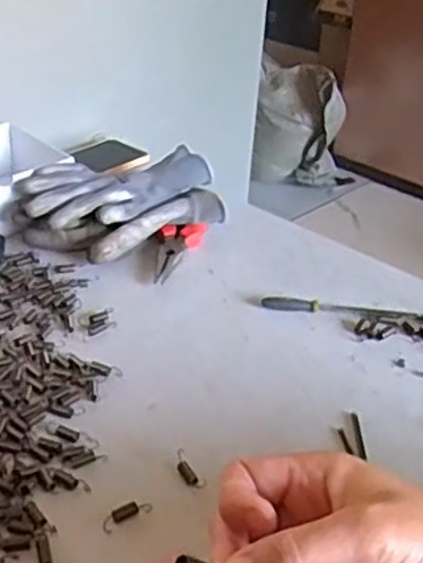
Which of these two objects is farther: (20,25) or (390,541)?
(20,25)

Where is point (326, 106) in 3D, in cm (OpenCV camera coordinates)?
(25.5, -39.2, 168.5)

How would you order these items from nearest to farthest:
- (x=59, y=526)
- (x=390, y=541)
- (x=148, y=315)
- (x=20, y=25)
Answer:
(x=390, y=541)
(x=59, y=526)
(x=148, y=315)
(x=20, y=25)

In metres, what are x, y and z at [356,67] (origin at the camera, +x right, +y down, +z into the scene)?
(0.361, -0.533, 1.878)

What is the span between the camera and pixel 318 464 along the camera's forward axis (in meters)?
0.340

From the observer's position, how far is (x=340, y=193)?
1911 millimetres

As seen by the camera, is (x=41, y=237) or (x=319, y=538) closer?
(x=319, y=538)

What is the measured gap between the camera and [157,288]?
0.734m

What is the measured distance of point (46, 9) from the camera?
933 millimetres

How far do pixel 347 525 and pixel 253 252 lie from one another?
0.508 m

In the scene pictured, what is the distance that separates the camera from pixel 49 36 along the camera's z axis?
96.5 centimetres

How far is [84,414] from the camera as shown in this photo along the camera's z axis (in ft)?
1.911

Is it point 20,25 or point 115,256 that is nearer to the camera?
point 115,256

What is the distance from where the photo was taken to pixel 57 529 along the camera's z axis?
1.631 ft

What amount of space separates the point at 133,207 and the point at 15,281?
145 mm

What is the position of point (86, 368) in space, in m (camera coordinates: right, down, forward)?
(-0.103, 0.071, 0.623)

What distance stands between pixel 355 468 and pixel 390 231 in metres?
1.525

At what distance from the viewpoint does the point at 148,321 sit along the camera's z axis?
69.3 centimetres

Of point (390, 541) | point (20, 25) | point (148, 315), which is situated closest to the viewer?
point (390, 541)

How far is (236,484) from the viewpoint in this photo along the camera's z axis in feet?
1.087

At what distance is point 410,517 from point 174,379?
1.113ft

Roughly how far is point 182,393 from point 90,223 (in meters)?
0.238

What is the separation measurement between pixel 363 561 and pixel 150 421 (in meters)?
0.309
